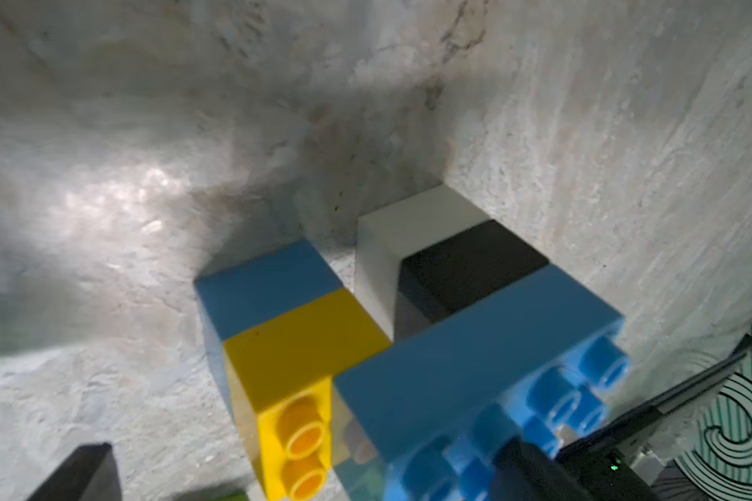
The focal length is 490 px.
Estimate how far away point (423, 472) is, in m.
0.086
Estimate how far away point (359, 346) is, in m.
0.103
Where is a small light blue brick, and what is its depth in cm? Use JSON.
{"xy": [494, 377], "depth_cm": 9.5}
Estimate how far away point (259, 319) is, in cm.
11.0
